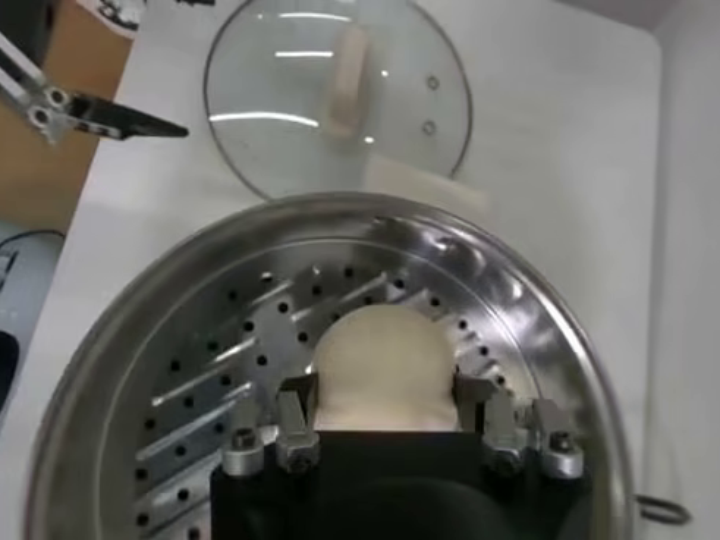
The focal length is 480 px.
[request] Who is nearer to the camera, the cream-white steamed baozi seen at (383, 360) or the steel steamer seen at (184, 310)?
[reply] cream-white steamed baozi
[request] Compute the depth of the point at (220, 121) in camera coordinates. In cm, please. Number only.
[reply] 48.2
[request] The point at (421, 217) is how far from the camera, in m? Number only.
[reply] 0.276
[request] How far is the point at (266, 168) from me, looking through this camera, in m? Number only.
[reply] 0.479
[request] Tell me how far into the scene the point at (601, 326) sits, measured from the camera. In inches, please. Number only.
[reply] 19.8
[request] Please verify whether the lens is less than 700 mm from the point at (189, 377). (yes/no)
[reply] yes
